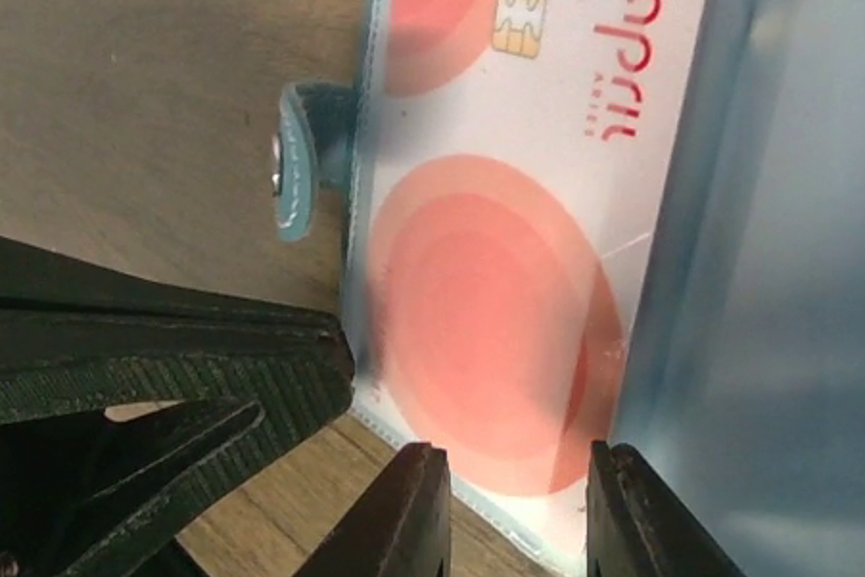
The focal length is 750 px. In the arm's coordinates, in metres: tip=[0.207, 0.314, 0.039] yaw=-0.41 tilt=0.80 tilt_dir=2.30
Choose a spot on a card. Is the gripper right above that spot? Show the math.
Card: at (534, 48)
Where the gripper would land: (586, 455)
Gap right in the image ≈ -0.009 m
Gap up in the image ≈ 0.057 m
Image right, in the arm's axes = (cos(yaw), sin(yaw)) = (cos(-0.41), sin(-0.41)) = (0.917, -0.399)
Image up, in the arm's axes = (-sin(yaw), cos(yaw)) = (0.399, 0.917)
Move = gap right × image right + gap up × image up = -0.009 × (0.917, -0.399) + 0.057 × (0.399, 0.917) = (0.014, 0.056) m
Goal = tip + move = (0.207, 0.314) + (0.014, 0.056) = (0.221, 0.370) m
Distance to move = √(0.014² + 0.056²) = 0.058 m
Lined up (within 0.02 m)? 0.058 ≥ 0.02, so no
